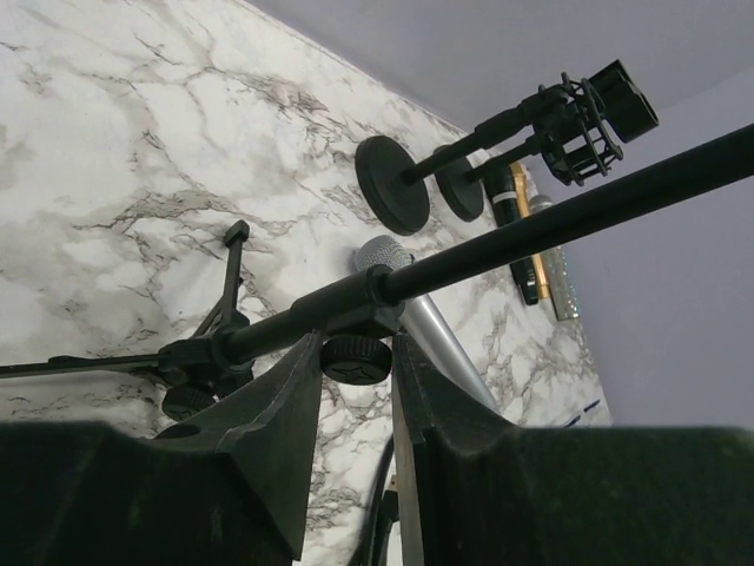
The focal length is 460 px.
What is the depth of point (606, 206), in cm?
10.6
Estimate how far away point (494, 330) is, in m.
0.59
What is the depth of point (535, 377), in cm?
65.2
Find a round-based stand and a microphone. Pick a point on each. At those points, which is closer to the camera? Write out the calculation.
Round-based stand: pixel (398, 203), depth ≈ 46.5 cm
Microphone: pixel (422, 321), depth ≈ 40.4 cm
Compare the depths: 40.4 < 46.5
Answer: microphone
